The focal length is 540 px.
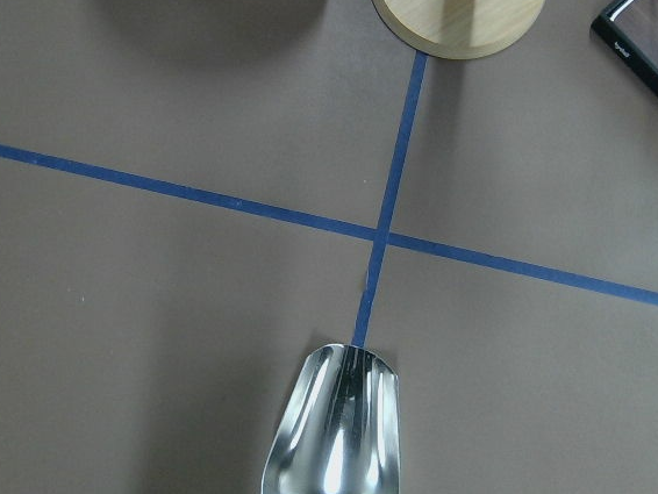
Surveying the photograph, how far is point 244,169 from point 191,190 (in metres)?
0.046

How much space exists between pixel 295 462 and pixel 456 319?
16.3 centimetres

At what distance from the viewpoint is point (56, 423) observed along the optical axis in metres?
0.413

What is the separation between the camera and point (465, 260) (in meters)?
0.433

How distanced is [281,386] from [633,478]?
28.0 centimetres

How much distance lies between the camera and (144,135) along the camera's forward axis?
437 millimetres

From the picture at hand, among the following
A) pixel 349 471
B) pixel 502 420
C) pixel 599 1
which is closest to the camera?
pixel 349 471

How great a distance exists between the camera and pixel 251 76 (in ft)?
1.457

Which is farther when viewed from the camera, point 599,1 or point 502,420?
point 599,1

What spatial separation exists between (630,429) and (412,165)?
268mm

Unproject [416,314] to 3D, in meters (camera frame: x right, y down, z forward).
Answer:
(0.069, 0.053, 0.428)

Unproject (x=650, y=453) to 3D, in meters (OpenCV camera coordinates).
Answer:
(0.249, 0.161, 0.421)

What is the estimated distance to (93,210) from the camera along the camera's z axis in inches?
16.93

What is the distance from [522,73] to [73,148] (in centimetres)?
37.5

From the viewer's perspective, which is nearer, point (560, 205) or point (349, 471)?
point (349, 471)

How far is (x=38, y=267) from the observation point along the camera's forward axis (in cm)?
42.4

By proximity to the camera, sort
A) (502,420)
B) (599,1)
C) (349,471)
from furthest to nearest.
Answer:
(599,1), (502,420), (349,471)

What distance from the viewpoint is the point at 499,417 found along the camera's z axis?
16.58 inches

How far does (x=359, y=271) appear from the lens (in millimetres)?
430

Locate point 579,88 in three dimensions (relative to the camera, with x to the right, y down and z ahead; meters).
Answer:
(0.208, -0.131, 0.449)

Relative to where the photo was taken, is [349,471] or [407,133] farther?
[407,133]

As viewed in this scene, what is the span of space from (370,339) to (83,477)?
244 millimetres

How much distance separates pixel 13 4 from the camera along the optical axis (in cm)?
44.6
